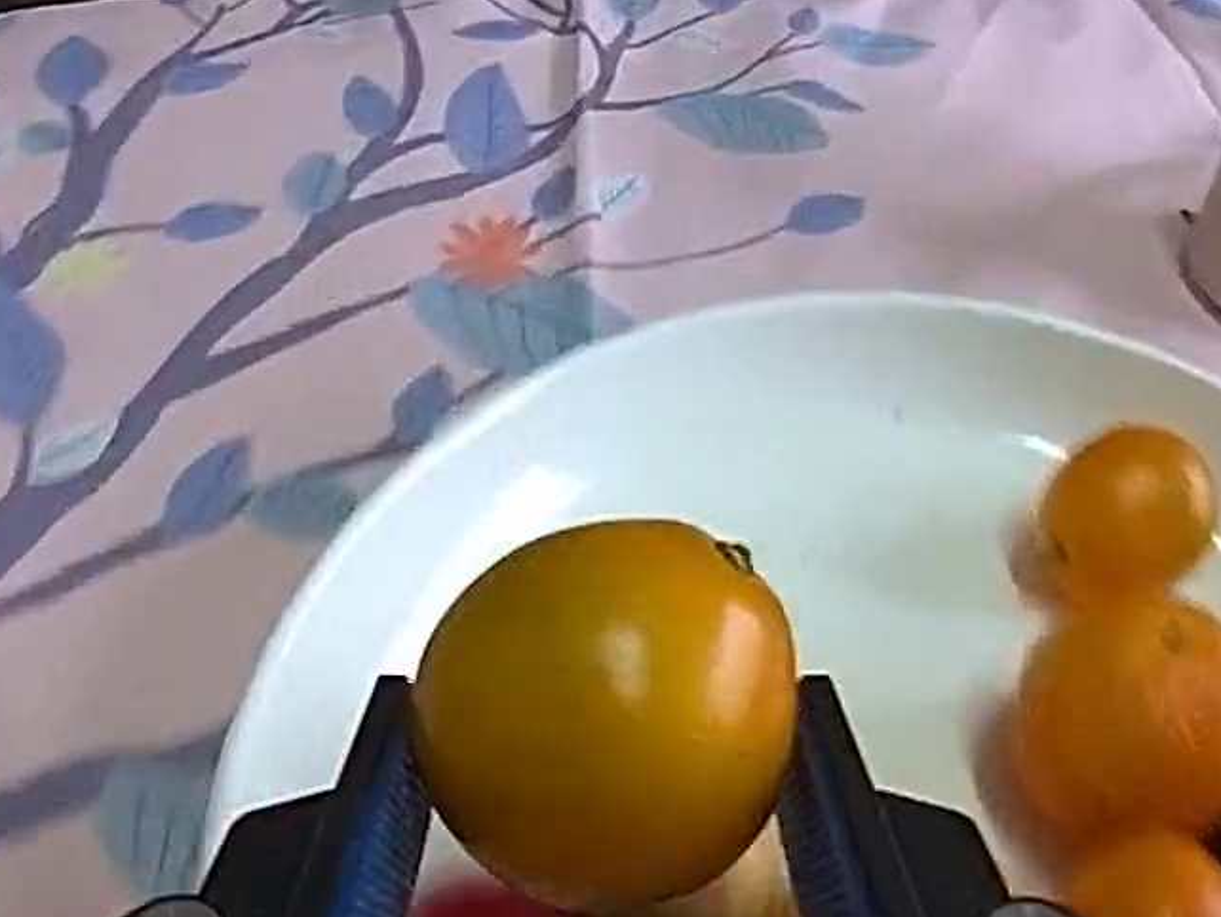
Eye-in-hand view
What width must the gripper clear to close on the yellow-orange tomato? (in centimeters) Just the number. 3.5
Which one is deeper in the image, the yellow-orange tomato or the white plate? white plate
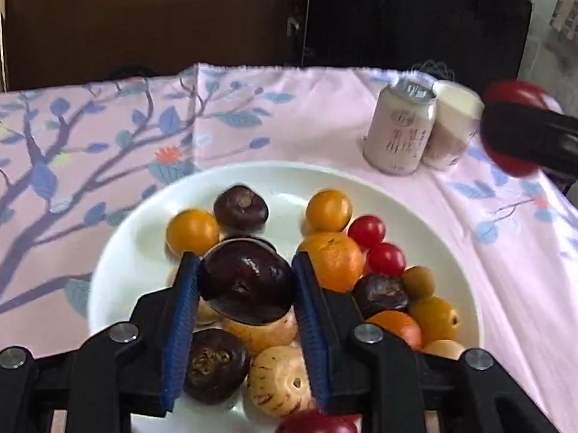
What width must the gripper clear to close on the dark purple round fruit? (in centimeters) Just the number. 3.1
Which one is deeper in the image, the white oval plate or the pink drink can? pink drink can
